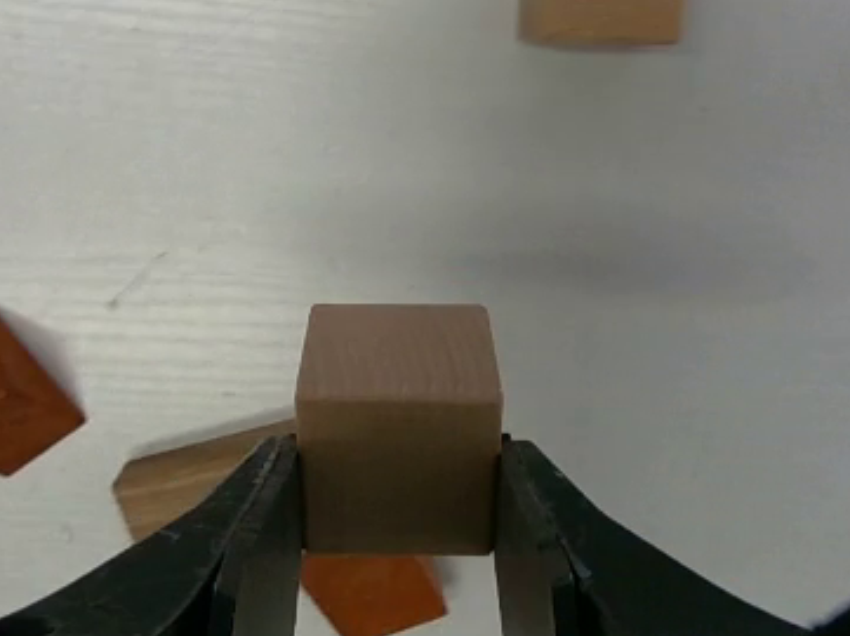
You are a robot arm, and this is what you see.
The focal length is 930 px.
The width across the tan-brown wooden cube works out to 1.2 inches.
